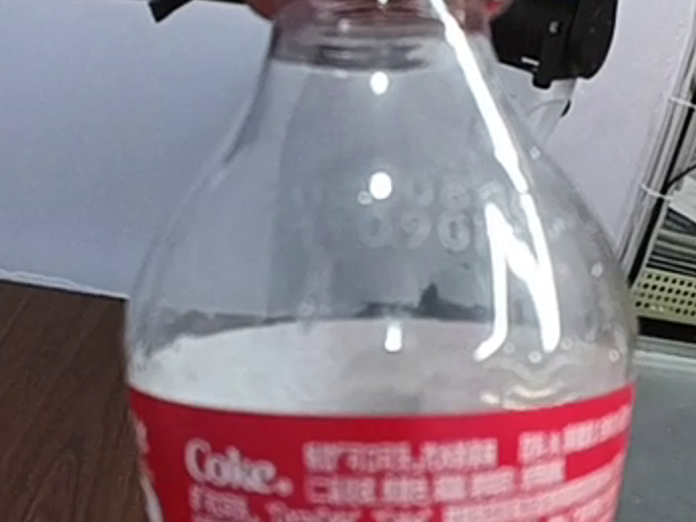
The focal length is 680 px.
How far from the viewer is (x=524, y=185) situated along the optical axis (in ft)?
0.200

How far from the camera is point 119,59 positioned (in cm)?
67.2

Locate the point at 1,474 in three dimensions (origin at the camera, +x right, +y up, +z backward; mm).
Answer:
(-268, -160, -453)

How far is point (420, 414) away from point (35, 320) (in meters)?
0.690

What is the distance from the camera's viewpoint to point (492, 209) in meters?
0.058

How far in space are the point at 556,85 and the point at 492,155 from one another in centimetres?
41.7

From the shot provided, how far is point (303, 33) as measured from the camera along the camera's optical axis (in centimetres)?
6.8

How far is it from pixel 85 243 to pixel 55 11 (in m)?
0.269

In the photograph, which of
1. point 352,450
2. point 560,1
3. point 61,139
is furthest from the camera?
point 61,139

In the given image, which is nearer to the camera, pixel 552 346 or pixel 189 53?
pixel 552 346

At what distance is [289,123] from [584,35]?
409 millimetres

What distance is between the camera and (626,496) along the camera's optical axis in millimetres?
564

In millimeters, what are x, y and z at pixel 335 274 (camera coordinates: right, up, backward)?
(-1, -1, -54)

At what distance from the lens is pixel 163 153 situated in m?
0.715

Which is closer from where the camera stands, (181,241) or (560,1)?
(181,241)

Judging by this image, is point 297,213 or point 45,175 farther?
point 45,175

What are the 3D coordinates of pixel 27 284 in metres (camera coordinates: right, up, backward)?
(-0.368, -0.023, -0.715)

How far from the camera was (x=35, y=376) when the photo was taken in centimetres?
57.2

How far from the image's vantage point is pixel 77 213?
0.737 meters

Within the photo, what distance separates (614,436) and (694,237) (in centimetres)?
123.1

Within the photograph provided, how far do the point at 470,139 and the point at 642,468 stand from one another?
25.59 inches

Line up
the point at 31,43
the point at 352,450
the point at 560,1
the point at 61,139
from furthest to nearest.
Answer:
the point at 61,139
the point at 31,43
the point at 560,1
the point at 352,450

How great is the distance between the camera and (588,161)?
2.429 ft
